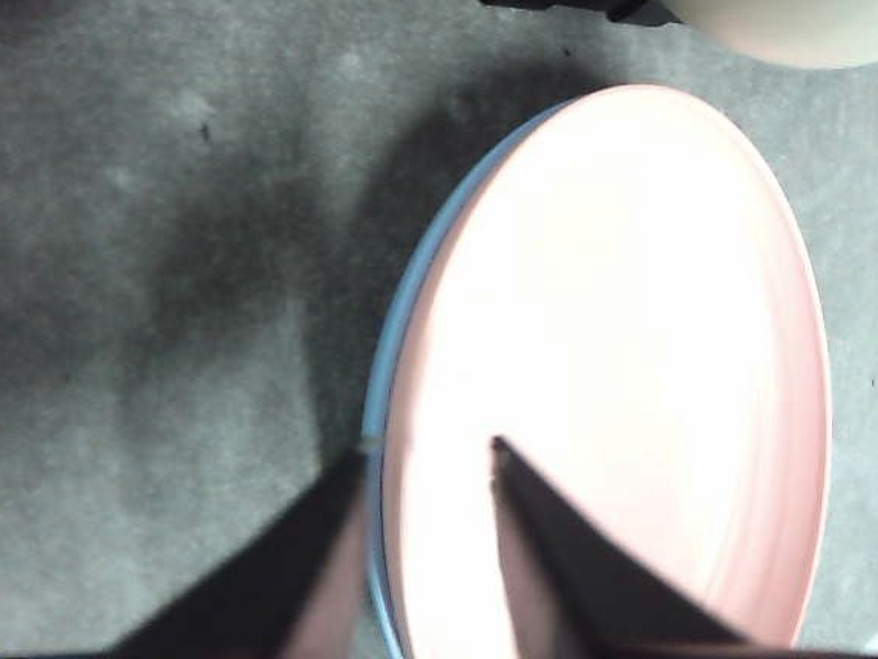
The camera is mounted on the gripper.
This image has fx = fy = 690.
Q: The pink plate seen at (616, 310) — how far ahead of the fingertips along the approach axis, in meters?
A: 0.106
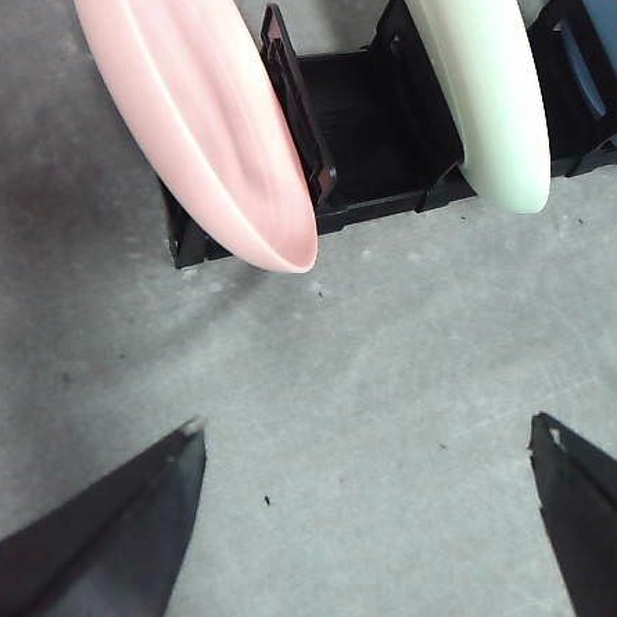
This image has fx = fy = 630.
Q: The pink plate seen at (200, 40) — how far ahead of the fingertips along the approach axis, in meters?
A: 0.234
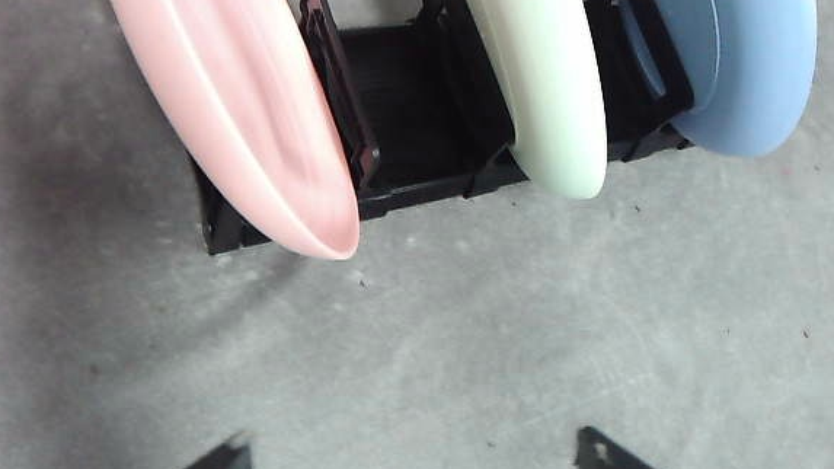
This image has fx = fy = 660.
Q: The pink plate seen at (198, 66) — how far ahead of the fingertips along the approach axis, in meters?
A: 0.111
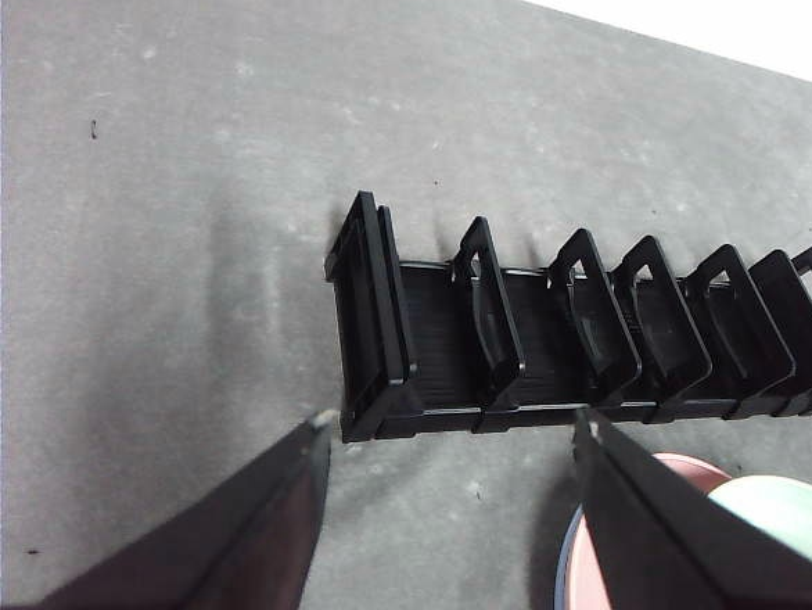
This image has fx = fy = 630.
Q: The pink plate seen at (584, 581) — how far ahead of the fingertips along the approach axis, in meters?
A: 0.172
